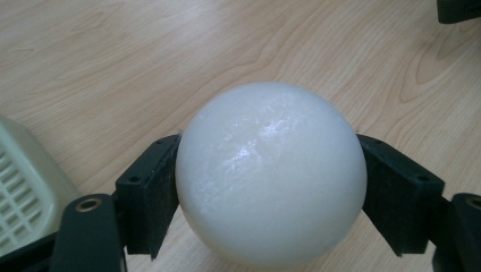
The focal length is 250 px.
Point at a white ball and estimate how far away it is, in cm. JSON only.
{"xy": [271, 167], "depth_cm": 7.0}
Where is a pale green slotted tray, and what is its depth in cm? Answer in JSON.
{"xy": [38, 189], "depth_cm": 13.6}
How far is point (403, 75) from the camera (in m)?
0.213
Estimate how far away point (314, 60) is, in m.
0.221
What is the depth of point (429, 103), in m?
0.199
